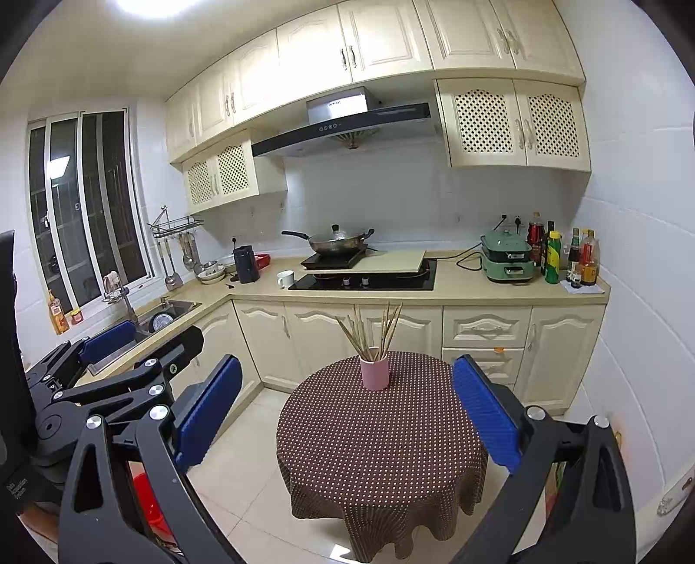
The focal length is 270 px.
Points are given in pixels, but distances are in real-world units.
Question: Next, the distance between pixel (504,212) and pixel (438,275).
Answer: 57 centimeters

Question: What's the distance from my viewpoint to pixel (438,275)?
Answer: 127 centimeters

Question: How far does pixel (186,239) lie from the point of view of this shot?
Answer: 173 centimeters

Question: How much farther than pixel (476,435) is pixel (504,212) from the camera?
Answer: 79 centimeters

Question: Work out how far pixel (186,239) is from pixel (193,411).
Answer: 205 centimeters

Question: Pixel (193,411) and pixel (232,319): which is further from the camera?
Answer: pixel (232,319)

